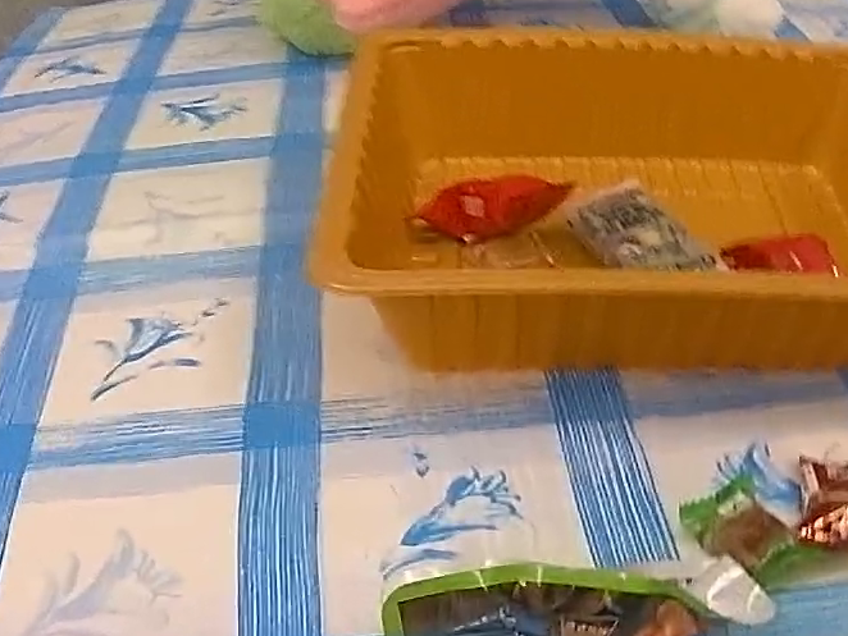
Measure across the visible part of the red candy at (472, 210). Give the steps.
Real span ≈ 6.7 cm
Edge pixels: (418, 222), (569, 191)
Span in pixels = √((569 − 418)² + (222 − 191)²) = 154 px
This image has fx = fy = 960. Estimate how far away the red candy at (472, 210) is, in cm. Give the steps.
Distance from the camera = focal length × real span ÷ span in pixels = 960 × 6.7 ÷ 154 = 41.8 cm
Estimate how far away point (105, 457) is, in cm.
32.8
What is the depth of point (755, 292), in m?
0.32
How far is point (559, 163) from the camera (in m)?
0.47
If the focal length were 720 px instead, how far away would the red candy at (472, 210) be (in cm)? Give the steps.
Distance from the camera = focal length × real span ÷ span in pixels = 720 × 6.7 ÷ 154 = 31.3 cm
